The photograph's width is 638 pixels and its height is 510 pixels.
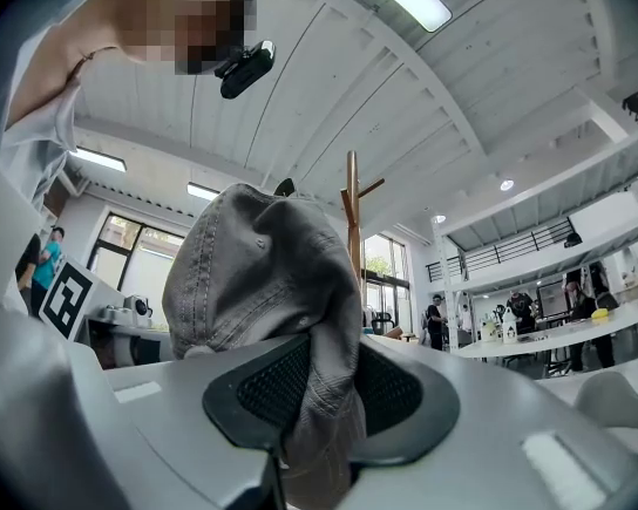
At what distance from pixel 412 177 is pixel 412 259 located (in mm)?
5100

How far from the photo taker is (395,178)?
2.00 m

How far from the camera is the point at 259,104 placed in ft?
4.27

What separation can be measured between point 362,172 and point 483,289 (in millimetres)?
1739

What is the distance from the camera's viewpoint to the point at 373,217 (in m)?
2.64

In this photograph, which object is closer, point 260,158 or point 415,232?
point 260,158

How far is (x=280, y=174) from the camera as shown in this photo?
6.902ft

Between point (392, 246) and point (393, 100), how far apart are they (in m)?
5.36

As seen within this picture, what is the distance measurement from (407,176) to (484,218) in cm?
127.9

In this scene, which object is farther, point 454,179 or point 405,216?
point 405,216

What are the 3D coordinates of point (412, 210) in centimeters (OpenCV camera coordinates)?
(124.3, -59.7, 214.2)

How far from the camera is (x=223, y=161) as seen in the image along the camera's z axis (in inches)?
75.40

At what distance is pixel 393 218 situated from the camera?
2366 mm

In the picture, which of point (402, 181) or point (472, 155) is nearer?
point (472, 155)

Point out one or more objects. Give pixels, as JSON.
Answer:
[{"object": "cloth", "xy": [332, 358]}]

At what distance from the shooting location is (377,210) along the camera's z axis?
2.61 metres

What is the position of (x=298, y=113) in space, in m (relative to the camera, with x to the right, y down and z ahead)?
(-0.207, -1.305, 1.367)

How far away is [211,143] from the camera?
1.70m
